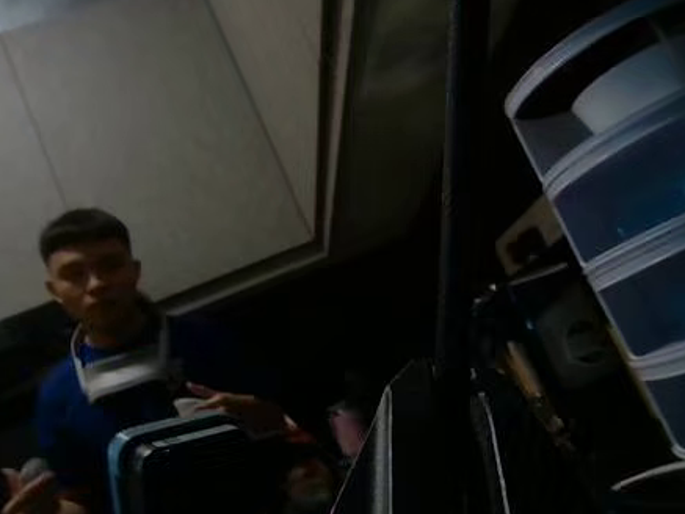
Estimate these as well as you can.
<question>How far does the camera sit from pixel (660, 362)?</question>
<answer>550 mm</answer>
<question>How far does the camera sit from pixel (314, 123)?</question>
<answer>1084 mm</answer>
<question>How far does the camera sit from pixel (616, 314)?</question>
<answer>596 mm</answer>
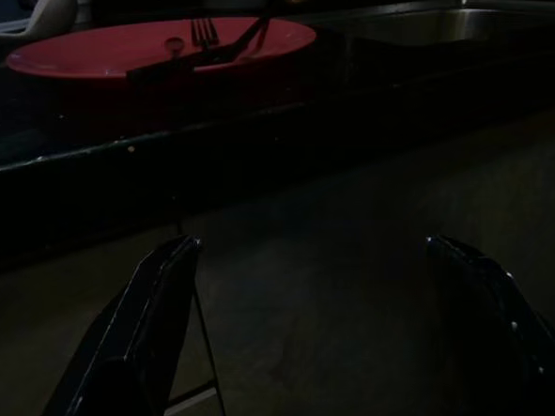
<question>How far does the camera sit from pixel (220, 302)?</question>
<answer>298 mm</answer>
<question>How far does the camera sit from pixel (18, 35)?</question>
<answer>426 mm</answer>
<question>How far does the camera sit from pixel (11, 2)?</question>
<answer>501 mm</answer>
